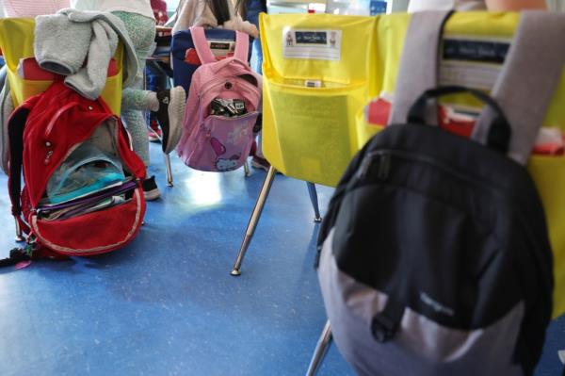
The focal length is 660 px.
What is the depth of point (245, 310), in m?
1.617
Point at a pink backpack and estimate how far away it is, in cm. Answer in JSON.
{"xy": [220, 108], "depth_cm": 202.7}
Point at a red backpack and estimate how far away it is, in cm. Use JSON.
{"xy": [71, 163], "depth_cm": 178.6}
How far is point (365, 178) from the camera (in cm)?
109.2
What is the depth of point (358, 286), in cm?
110.8
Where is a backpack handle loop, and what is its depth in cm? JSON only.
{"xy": [496, 124], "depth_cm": 102.4}
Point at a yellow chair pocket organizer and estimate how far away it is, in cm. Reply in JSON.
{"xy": [314, 91], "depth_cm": 135.6}
